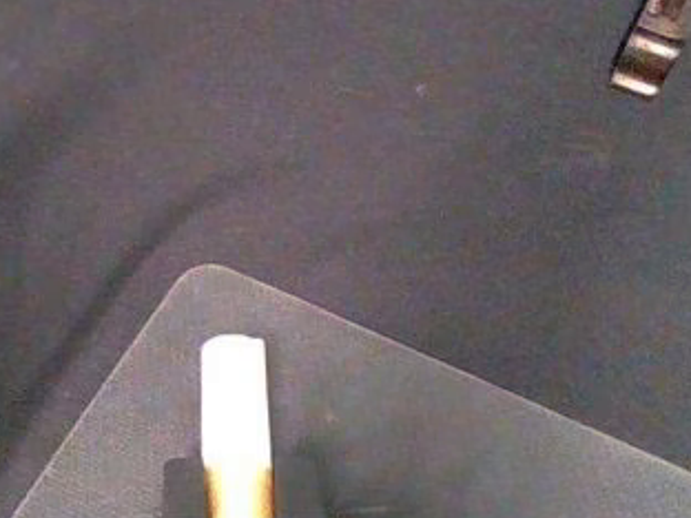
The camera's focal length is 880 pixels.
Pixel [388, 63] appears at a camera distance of 27.2 cm.
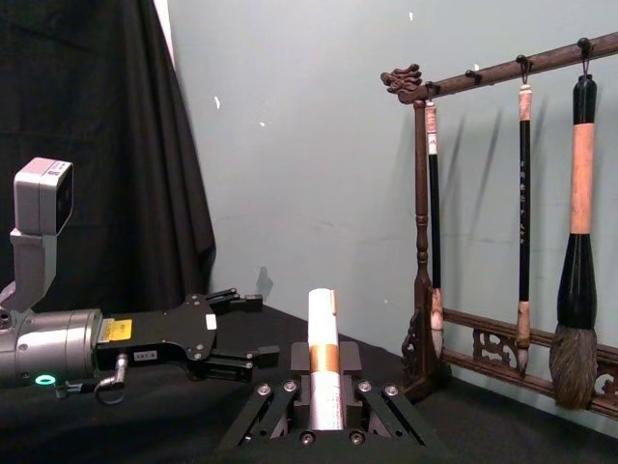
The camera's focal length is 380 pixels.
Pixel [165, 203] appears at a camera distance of 92.1 cm.
